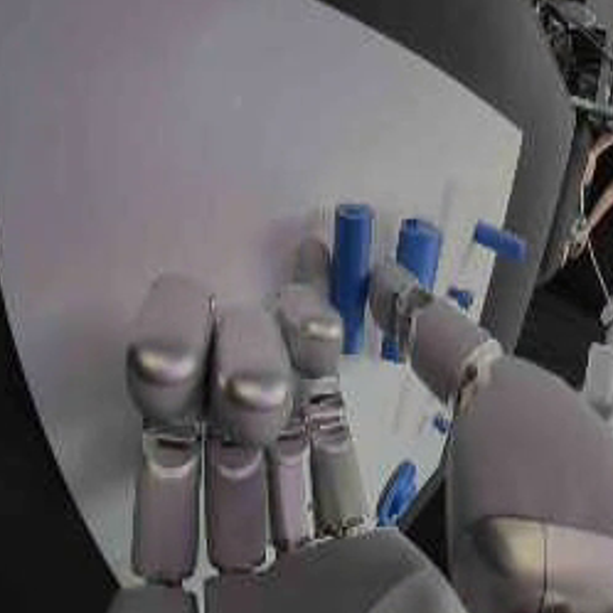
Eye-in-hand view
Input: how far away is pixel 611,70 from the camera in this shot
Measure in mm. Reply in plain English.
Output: It's about 709 mm away.
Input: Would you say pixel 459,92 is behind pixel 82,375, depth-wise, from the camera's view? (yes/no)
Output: yes
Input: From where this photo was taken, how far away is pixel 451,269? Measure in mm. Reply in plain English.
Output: Approximately 237 mm.
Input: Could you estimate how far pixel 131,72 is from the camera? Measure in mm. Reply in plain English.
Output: Pixel 131,72 sits about 80 mm away.
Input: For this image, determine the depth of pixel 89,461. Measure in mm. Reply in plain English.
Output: About 102 mm.
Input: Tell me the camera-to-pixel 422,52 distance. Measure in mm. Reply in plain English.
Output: Its depth is about 153 mm.
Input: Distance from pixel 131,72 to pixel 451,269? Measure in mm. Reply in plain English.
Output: Somewhere around 227 mm.
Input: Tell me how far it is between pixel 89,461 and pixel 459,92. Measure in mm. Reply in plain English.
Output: approx 246 mm
